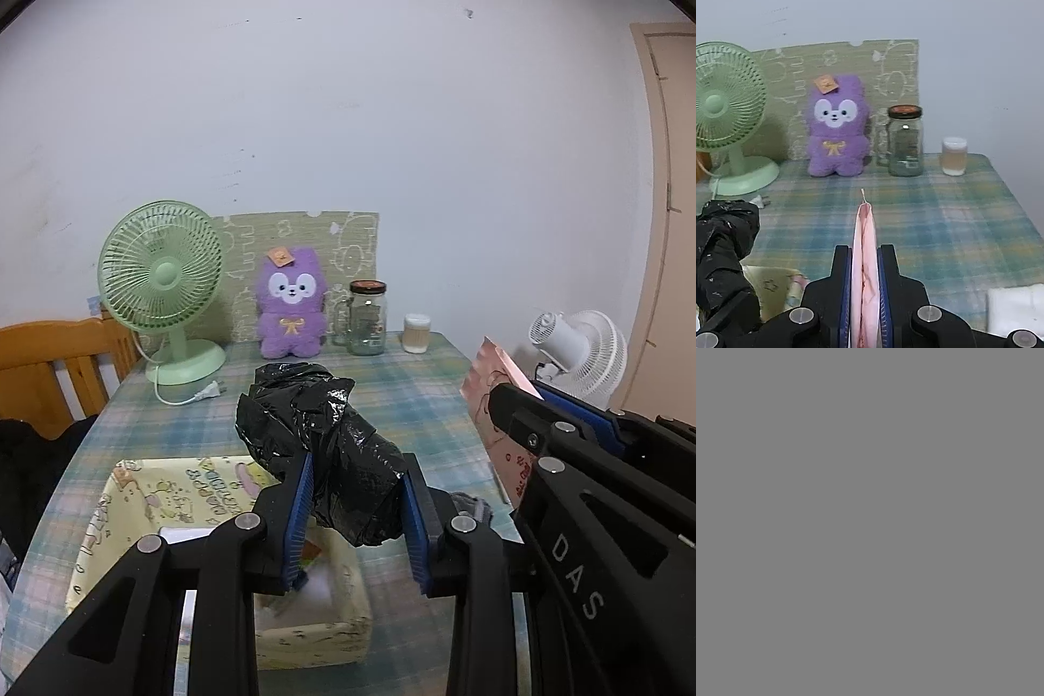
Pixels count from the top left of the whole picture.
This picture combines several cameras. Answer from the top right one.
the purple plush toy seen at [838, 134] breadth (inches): 4.9
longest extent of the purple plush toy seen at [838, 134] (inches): 8.7
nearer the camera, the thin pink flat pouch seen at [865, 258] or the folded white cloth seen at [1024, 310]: thin pink flat pouch
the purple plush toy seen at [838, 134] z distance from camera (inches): 25.3
